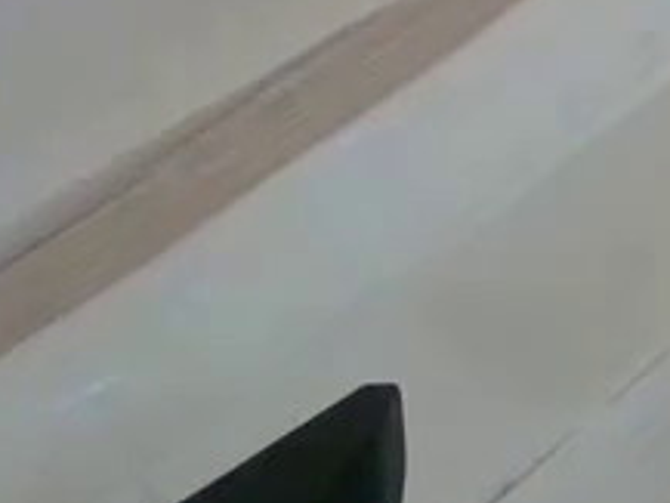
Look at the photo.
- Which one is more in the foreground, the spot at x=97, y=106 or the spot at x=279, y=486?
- The spot at x=279, y=486 is the nearer one.
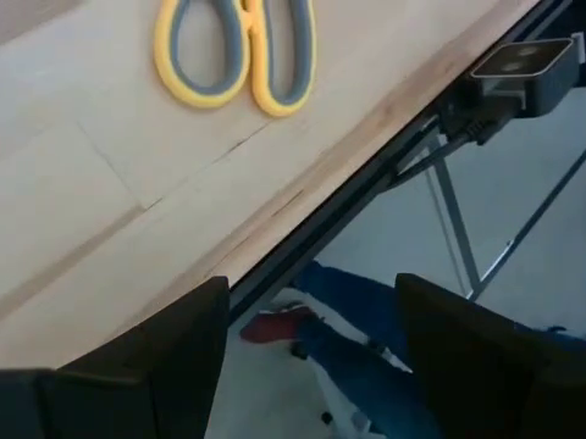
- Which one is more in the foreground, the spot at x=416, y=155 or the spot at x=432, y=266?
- The spot at x=416, y=155 is the nearer one.
